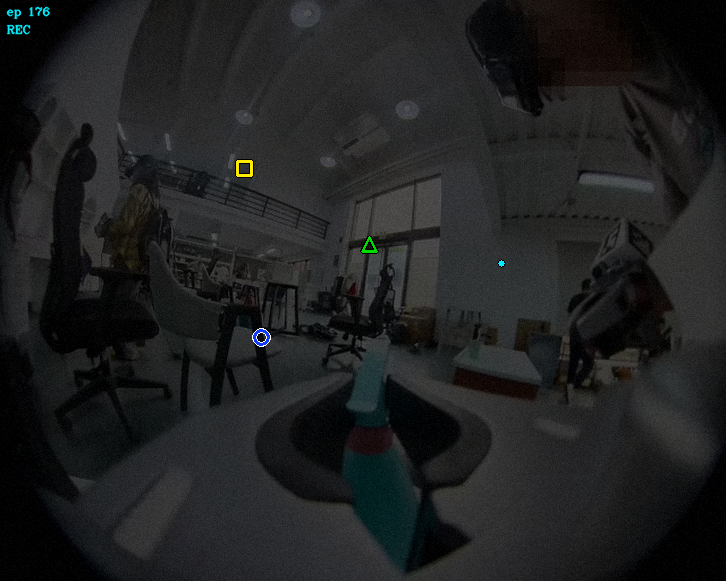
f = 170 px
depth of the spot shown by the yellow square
5.09 m

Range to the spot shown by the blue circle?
0.55 m

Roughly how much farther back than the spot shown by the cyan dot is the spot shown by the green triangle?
2.69 m

